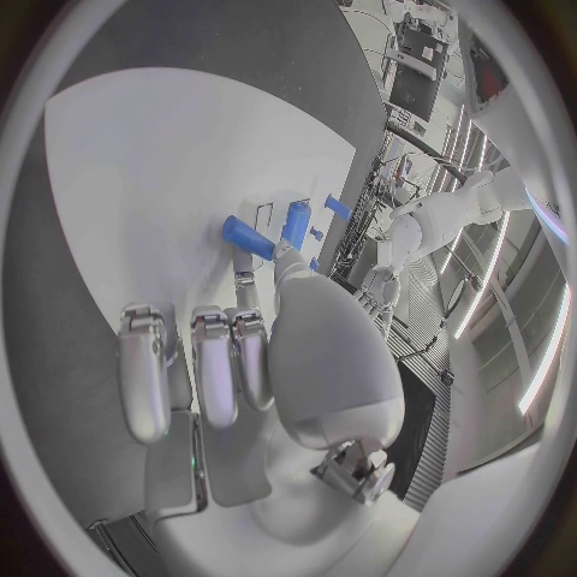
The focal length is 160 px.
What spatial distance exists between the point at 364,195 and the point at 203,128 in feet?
2.237

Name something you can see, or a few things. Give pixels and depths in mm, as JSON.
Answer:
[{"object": "cylinder", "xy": [293, 222], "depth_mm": 158}]

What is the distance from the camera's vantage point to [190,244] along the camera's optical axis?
0.098 m

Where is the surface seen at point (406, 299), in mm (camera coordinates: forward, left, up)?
(730, -669, -51)

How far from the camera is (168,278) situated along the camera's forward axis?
0.095 m

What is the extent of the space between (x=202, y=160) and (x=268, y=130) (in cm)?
5.7

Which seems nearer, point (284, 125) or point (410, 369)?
point (284, 125)

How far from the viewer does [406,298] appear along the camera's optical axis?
737mm

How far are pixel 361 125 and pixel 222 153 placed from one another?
12.11 inches

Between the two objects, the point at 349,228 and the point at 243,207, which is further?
the point at 349,228

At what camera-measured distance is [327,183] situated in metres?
0.225

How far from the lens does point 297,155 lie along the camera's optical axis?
14.1cm

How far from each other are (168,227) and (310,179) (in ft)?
0.542

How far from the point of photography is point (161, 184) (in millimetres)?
64

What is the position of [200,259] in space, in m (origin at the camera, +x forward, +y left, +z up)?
(0.111, 0.062, 0.017)

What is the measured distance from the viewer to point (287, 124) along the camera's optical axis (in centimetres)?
11.1

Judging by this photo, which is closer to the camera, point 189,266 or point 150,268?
point 150,268

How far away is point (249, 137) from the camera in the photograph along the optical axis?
92 millimetres
